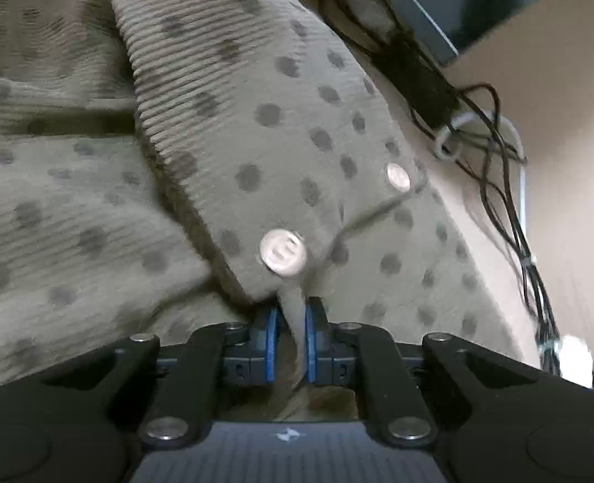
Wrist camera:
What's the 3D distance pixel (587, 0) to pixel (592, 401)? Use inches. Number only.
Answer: 19.0
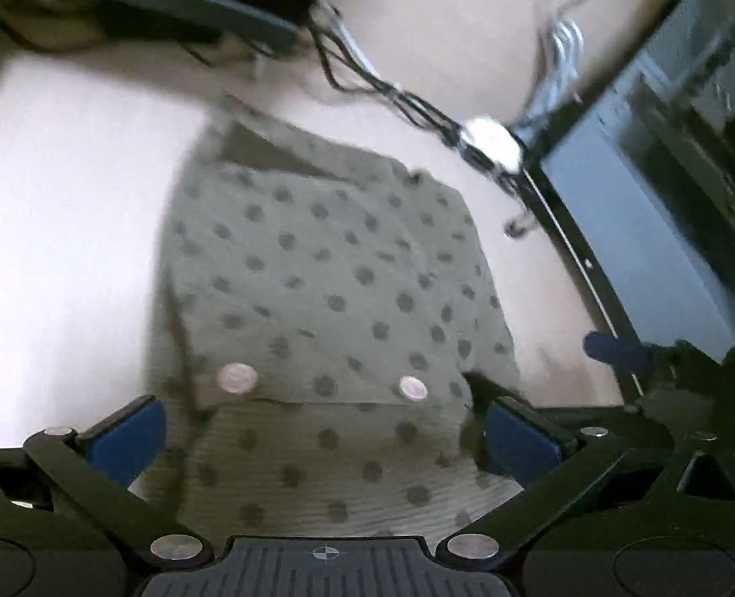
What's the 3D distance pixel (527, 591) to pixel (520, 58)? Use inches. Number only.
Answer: 23.8
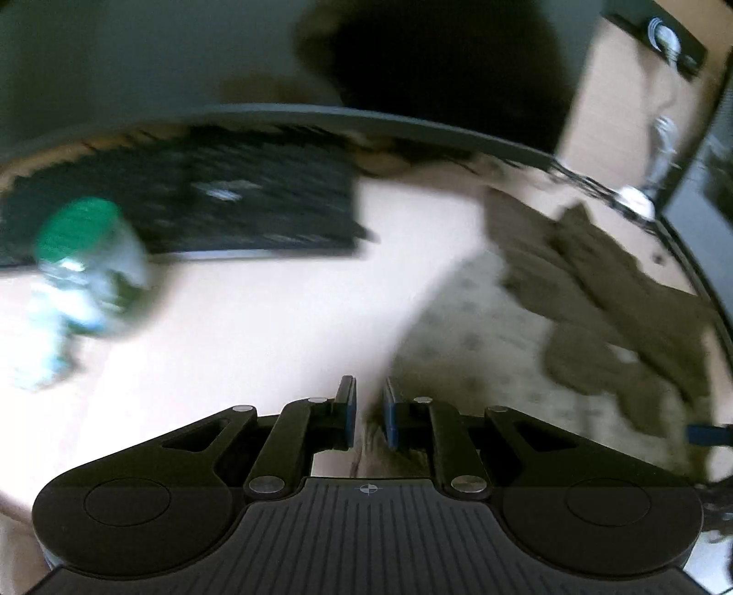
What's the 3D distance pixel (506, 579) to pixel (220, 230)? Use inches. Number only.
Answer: 10.3
